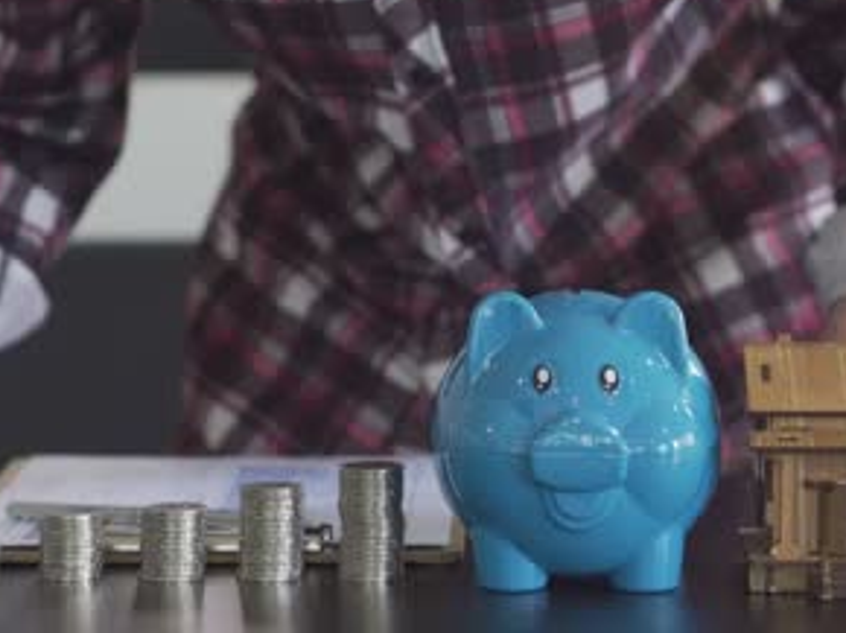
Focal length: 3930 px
Question: To grasp the blue piggy bank, what opening width is needed in meters? Round it.
Answer: 0.1

